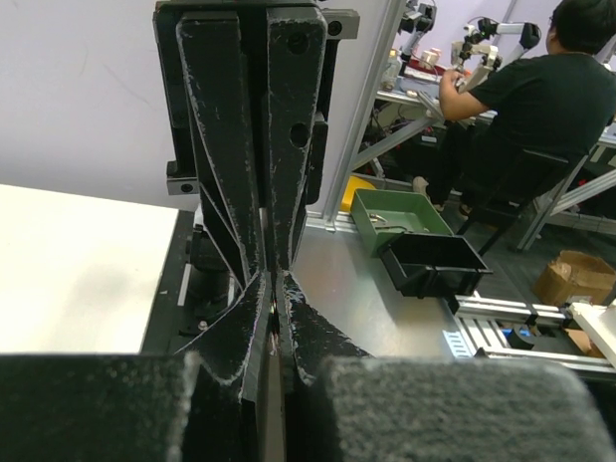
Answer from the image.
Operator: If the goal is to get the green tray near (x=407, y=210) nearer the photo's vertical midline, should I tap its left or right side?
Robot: right
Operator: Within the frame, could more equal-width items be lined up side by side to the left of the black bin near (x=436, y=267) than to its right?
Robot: yes
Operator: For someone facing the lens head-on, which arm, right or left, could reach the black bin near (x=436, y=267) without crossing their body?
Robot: left
